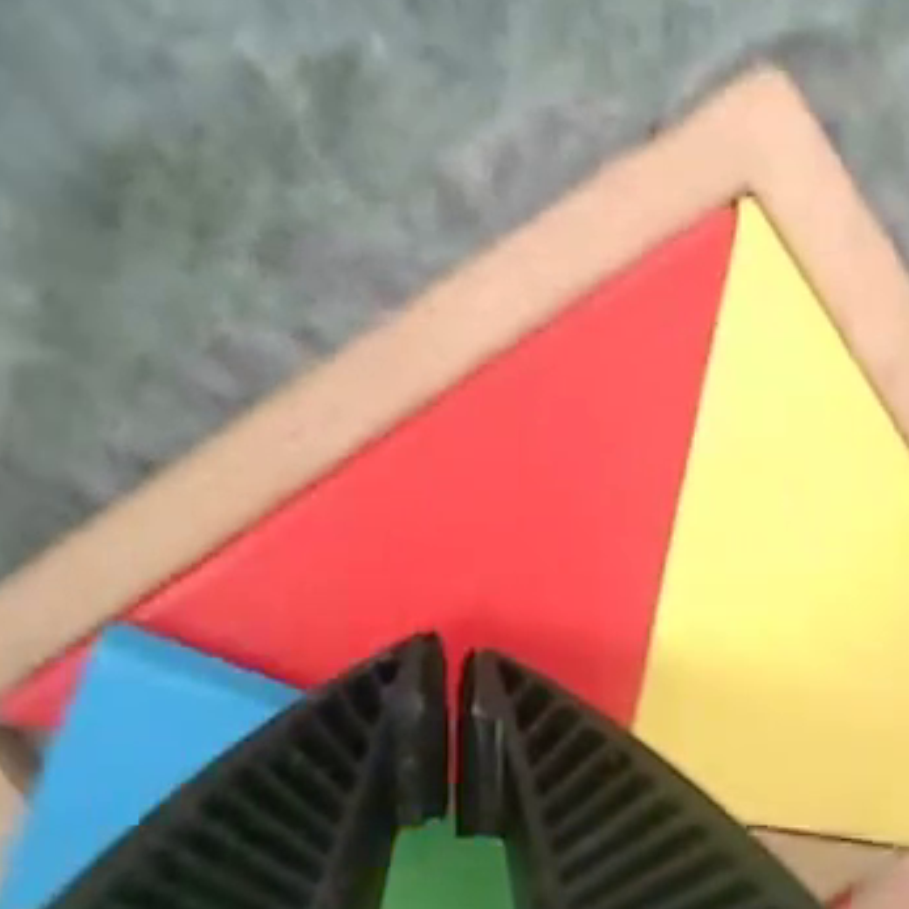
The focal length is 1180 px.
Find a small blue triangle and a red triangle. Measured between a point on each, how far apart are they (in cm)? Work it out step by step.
Small blue triangle: at (158, 705), depth ≈ 12.2 cm
Red triangle: at (501, 522), depth ≈ 12.9 cm
Gap in the image plane ≈ 4.0 cm
Depth gap = 12.9 - 12.2 = 0.7 cm
Total distance = sqrt(gap in the image plane^2 + depth gap^2) = sqrt(4.0^2 + 0.7^2) = 4.1 cm
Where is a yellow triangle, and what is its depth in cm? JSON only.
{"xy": [844, 679], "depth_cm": 13.6}
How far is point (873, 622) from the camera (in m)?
0.135
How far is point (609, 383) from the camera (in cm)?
12.9
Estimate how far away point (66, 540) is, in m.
0.125
